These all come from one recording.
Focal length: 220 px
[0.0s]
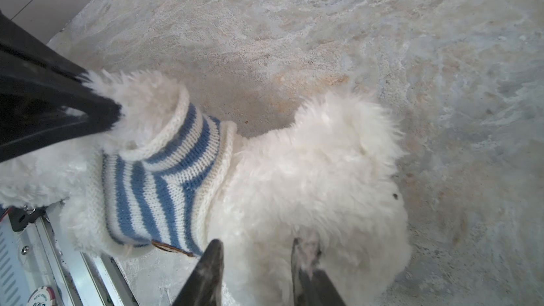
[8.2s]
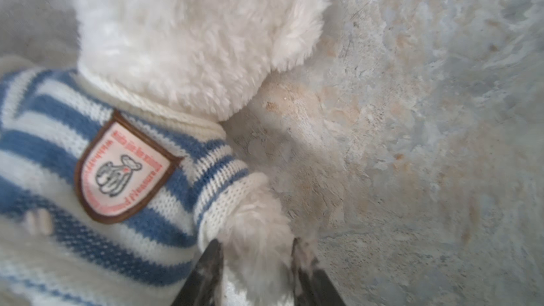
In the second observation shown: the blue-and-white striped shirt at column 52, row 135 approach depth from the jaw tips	0.9 inches
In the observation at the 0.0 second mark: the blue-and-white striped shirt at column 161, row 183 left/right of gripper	Left
